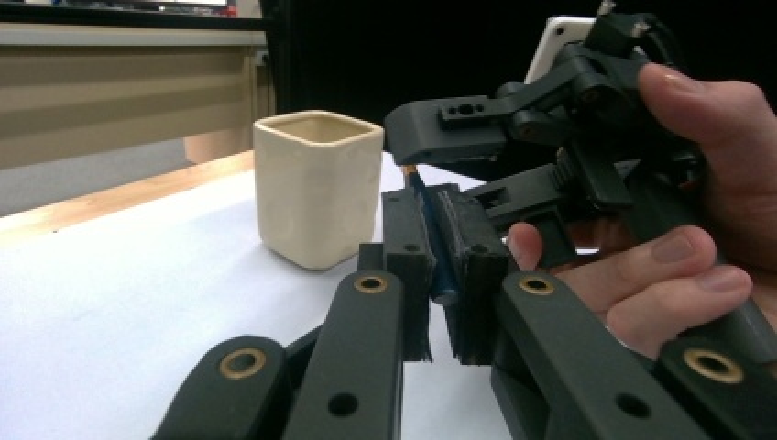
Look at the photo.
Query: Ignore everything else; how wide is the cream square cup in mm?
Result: 97
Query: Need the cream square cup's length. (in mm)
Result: 137
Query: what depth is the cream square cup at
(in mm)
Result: 282
